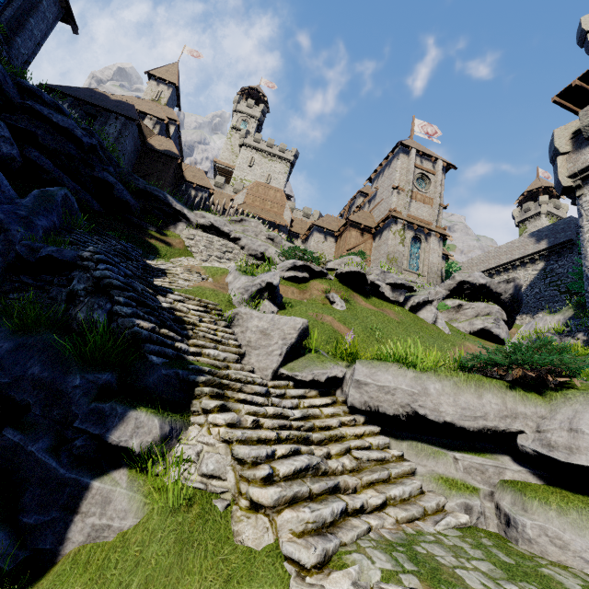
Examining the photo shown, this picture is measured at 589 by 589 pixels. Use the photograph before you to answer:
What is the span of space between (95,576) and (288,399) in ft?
12.8

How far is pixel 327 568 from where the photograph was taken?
3.09m

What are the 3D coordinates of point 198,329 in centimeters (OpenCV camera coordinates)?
(-249, 92, 763)

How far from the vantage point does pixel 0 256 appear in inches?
306

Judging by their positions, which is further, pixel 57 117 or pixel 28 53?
pixel 28 53

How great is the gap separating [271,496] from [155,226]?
19223 mm

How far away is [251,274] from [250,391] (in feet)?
22.1

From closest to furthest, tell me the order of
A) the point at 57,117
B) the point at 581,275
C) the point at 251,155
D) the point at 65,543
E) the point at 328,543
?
the point at 328,543 < the point at 65,543 < the point at 57,117 < the point at 581,275 < the point at 251,155

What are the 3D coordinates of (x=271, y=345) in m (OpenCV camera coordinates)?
(-0.61, 1.33, 7.68)

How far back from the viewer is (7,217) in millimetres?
8391

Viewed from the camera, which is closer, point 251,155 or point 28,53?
point 28,53

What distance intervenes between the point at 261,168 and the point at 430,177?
34442mm

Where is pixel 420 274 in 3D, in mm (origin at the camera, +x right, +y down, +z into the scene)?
(11904, -1875, 27906)

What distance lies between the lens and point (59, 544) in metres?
3.60

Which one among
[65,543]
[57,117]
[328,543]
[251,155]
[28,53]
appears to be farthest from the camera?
[251,155]

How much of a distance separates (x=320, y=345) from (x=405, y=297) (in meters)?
11.3

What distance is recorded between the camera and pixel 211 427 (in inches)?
180

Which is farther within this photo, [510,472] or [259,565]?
[510,472]

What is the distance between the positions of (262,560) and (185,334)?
4.96 meters

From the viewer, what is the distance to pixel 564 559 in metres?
4.20

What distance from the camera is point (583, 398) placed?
5203 millimetres

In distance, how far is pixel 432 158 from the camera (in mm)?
32031

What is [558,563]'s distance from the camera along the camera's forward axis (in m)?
4.20
